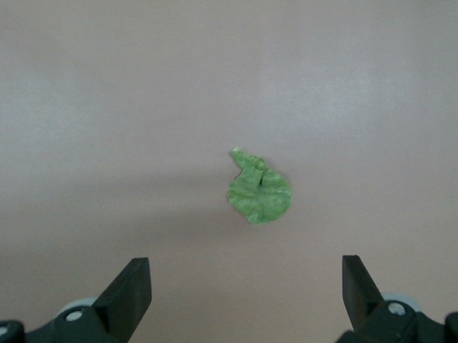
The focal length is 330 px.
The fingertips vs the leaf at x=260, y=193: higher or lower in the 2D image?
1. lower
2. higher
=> 1
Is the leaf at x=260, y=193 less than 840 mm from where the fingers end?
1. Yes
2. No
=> 1
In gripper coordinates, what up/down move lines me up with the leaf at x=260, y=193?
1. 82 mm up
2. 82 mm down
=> 2
